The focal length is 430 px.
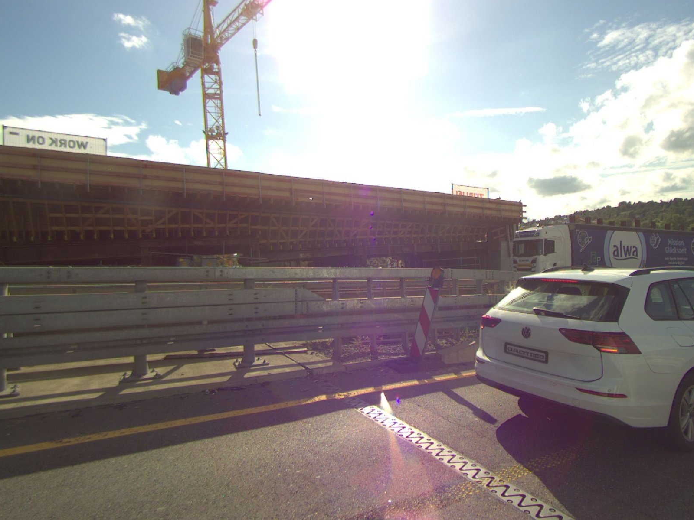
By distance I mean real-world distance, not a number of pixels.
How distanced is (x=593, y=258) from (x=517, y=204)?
771cm

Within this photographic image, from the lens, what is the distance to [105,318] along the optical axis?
5077 millimetres

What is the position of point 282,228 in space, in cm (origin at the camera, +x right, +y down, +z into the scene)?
(-411, -198, 2804)

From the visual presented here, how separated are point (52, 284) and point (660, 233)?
3448 cm

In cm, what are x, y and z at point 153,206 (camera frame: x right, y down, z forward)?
(-959, -259, 2205)

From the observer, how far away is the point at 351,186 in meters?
25.1

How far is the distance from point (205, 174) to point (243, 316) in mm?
17007

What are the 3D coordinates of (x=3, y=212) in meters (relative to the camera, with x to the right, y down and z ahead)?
(-16.24, -2.14, 21.49)

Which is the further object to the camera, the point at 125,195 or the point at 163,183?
the point at 125,195

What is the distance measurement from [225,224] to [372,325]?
61.6 ft

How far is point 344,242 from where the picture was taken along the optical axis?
1114 inches

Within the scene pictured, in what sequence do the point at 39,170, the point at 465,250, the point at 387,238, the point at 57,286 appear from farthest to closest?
the point at 465,250 → the point at 387,238 → the point at 39,170 → the point at 57,286

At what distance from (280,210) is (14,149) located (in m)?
11.9

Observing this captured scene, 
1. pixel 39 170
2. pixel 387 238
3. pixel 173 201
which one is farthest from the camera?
pixel 387 238

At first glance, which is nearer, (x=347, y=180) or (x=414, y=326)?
(x=414, y=326)

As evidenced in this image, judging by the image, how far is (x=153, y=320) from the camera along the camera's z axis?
17.4ft

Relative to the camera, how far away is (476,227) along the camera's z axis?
1366 inches

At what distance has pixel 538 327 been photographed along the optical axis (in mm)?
3263

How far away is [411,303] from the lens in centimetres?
655

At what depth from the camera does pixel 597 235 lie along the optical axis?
85.5 feet

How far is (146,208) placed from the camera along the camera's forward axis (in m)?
23.2

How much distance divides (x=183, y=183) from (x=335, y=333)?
1686 centimetres
